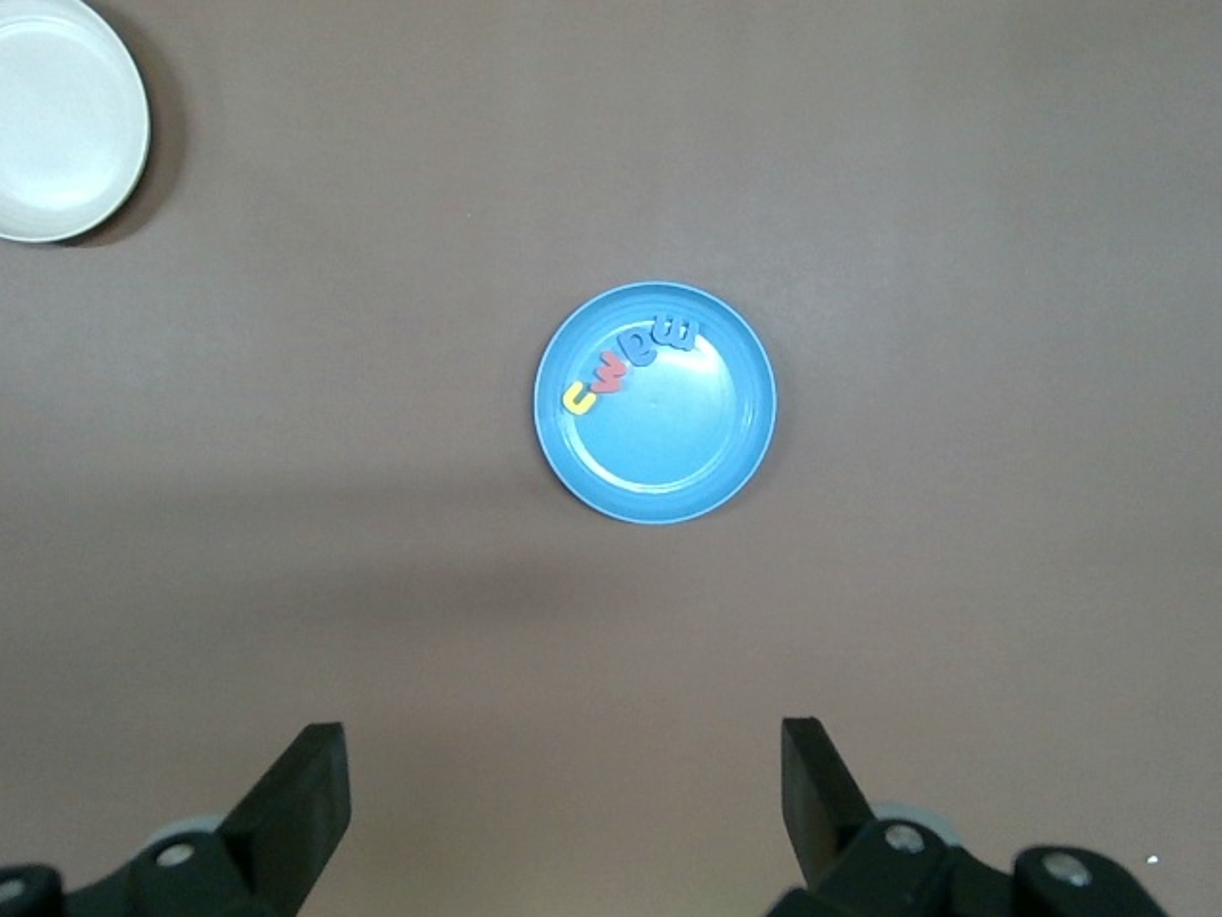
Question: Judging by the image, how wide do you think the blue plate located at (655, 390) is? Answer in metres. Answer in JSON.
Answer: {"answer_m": 0.20}

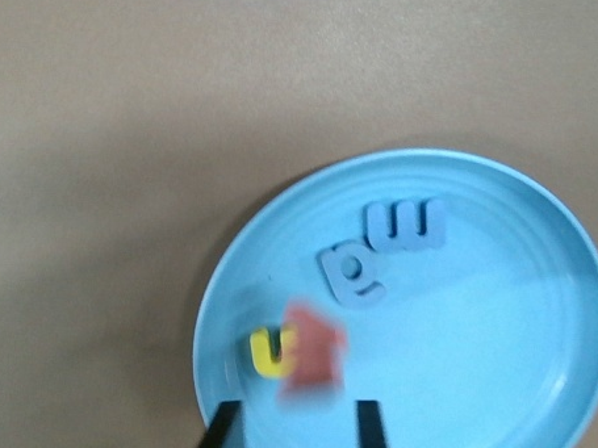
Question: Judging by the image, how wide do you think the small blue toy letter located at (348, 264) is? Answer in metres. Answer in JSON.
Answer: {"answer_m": 0.02}

